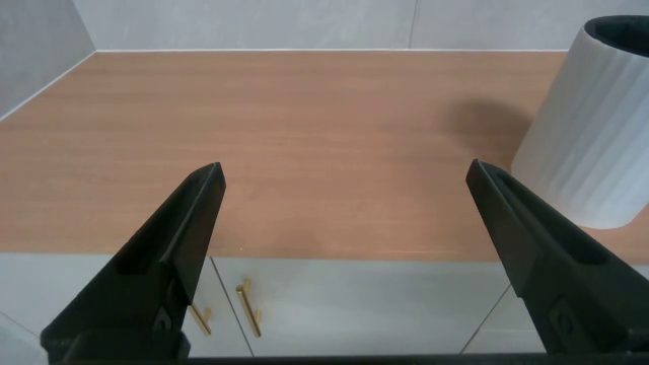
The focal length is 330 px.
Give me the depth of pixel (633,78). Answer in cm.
The depth is 27.7 centimetres.
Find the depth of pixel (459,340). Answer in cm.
About 57.2 centimetres.
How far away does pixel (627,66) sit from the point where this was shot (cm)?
Pixel (627,66) sits about 27.6 centimetres away.
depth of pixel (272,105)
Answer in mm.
Looks like 596 millimetres.
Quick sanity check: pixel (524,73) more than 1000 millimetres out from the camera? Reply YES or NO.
NO
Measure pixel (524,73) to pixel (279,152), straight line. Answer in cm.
It's about 56.1 centimetres.
